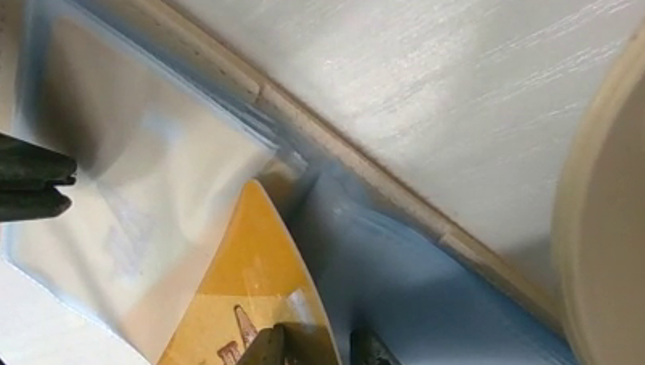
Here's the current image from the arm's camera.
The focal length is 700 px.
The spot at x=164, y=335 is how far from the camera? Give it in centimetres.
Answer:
17.8 centimetres.
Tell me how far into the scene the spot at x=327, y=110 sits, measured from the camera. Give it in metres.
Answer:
Roughly 0.129 metres.
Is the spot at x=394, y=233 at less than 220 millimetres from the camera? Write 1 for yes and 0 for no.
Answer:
1
